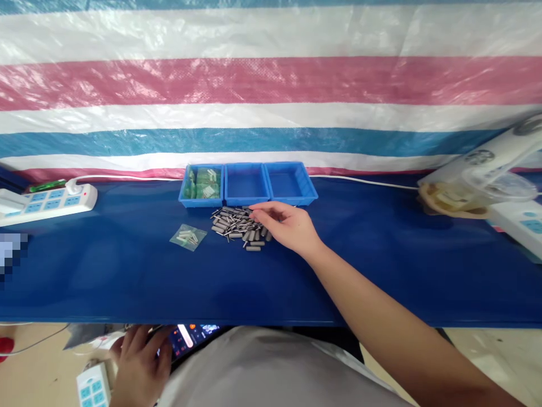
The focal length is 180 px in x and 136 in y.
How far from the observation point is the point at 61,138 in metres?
0.269

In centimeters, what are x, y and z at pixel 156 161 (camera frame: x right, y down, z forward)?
(-27.9, -13.9, 38.3)

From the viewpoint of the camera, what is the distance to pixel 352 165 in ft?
1.681

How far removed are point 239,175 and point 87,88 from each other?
361 mm

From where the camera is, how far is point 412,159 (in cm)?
51.5

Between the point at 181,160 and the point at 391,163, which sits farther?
the point at 391,163

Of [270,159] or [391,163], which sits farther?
[391,163]

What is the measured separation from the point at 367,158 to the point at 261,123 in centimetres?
27.6

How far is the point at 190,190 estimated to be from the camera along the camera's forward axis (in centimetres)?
38.4

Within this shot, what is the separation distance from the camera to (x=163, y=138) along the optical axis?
1.099 ft

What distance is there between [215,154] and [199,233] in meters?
0.249

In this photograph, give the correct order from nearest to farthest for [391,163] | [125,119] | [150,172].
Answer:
[125,119]
[150,172]
[391,163]

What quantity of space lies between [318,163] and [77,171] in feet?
2.103

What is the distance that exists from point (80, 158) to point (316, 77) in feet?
1.735

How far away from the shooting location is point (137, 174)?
0.399 meters

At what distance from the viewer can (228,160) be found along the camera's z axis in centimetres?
43.1

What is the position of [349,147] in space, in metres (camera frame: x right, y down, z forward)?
(0.165, -0.164, 0.456)

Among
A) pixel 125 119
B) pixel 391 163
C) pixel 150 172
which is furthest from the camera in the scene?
pixel 391 163

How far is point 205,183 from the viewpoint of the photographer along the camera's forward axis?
1.337 feet

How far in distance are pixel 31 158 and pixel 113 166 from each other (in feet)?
0.648

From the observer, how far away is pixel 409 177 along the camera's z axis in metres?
0.593

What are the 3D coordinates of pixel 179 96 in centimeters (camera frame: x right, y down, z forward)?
(-15.5, -24.4, 27.4)

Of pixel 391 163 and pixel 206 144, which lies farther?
pixel 391 163
